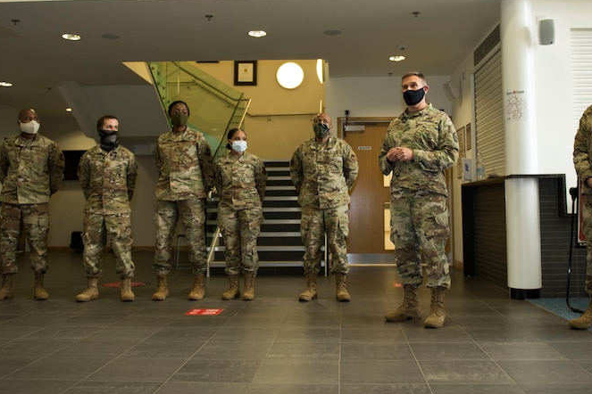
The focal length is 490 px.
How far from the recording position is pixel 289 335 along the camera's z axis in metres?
3.38

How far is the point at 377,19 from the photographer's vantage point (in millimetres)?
5531

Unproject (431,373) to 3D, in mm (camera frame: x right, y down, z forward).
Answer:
(716, 929, 2534)

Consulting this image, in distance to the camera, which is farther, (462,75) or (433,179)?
(462,75)

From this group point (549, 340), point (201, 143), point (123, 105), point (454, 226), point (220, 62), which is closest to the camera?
point (549, 340)

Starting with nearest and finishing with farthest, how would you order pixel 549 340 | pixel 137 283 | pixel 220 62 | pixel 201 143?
pixel 549 340, pixel 201 143, pixel 137 283, pixel 220 62

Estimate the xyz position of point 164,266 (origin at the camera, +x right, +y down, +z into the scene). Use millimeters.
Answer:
(-1284, 687, 4842)

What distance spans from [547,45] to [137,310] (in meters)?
4.73

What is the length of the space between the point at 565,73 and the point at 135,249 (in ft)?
31.1

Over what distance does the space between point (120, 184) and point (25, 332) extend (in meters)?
1.65

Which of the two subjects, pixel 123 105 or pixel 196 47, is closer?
pixel 196 47

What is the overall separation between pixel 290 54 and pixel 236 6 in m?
1.88

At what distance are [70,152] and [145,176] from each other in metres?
1.99

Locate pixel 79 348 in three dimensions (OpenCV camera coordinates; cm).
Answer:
(-137, 96, 316)

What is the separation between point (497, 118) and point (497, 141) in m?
0.27

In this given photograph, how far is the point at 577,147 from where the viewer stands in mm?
3559

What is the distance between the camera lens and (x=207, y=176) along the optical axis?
490cm

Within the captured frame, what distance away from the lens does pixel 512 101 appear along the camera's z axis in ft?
15.6

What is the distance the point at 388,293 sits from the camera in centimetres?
516

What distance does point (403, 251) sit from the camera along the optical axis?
369cm

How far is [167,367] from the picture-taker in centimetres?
272

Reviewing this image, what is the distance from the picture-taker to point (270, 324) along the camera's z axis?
3713mm
